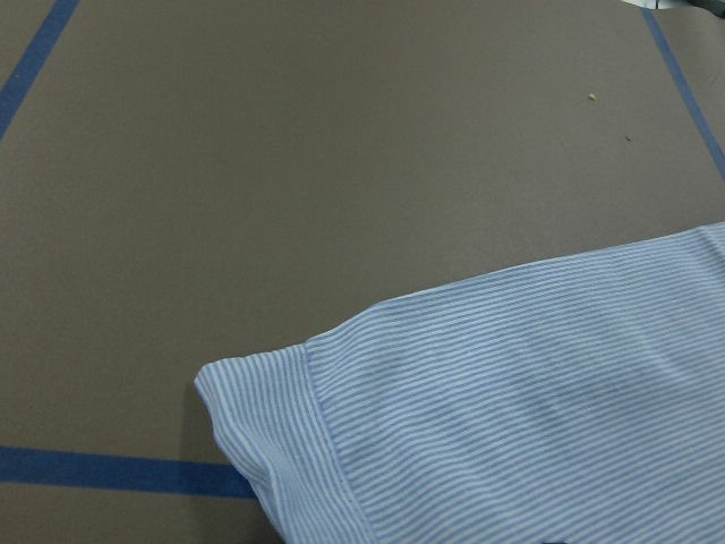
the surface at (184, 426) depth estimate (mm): 175
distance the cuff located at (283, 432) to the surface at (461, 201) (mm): 147
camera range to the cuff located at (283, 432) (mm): 176
